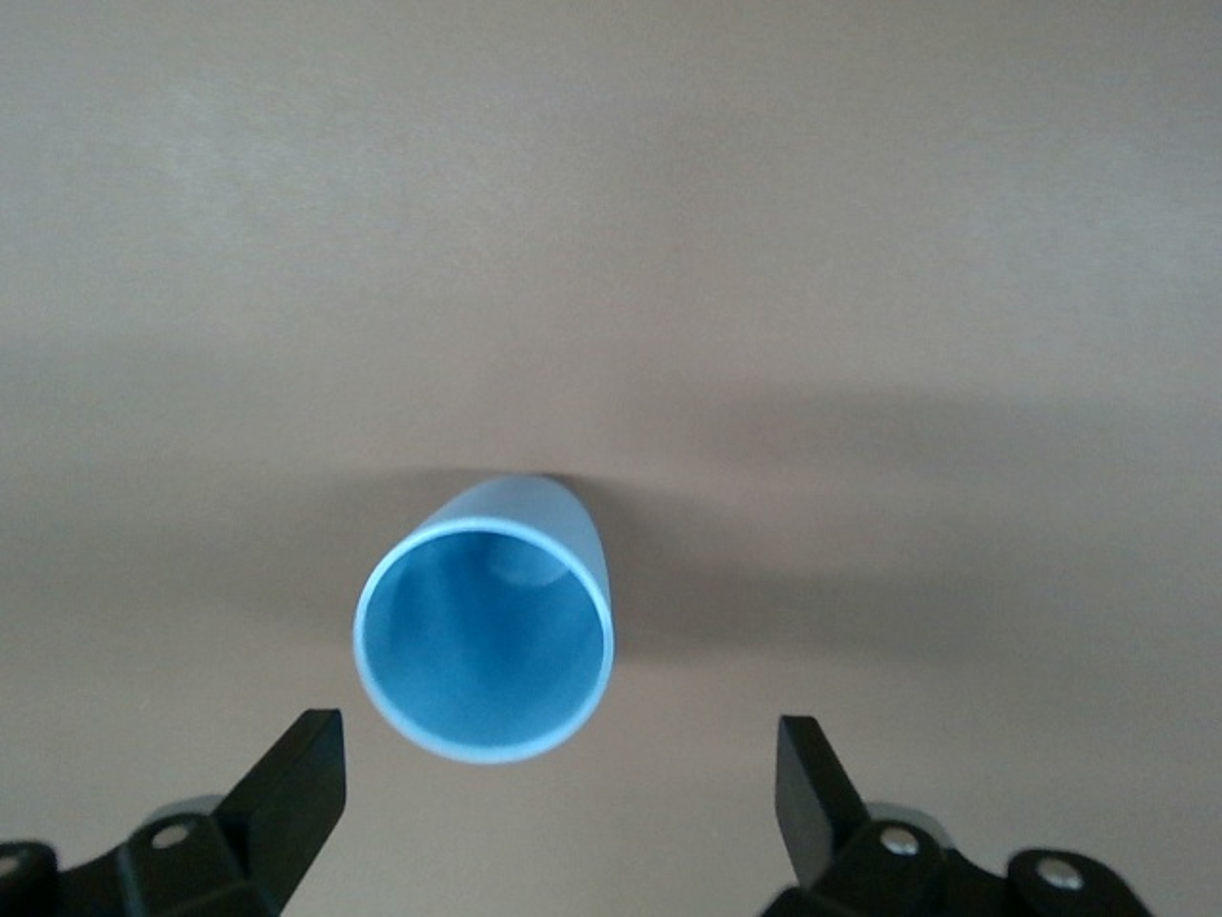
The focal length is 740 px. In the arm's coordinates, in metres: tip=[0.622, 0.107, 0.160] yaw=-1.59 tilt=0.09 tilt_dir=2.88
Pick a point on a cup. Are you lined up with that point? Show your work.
Cup: pixel (482, 629)
Going straight down, the gripper lands at: (595, 522)
Gap right in the image ~ -0.044 m
Gap up in the image ~ -0.032 m
Image right, in the arm's axes = (cos(yaw), sin(yaw)) = (cos(-1.59), sin(-1.59)) = (-0.019, -1.000)
Image up, in the arm's axes = (-sin(yaw), cos(yaw)) = (1.000, -0.019)
Move = gap right * image right + gap up * image up = -0.044 * (-0.019, -1.000) + (-0.032) * (1.000, -0.019) = (-0.031, 0.045) m
New position = tip + move = (0.622, 0.107) + (-0.031, 0.045) = (0.591, 0.152) m
Length of the move = sqrt((-0.031)**2 + 0.045**2) = 0.055 m
Lined up (within 0.02 m)? 0.055 >= 0.02, so no
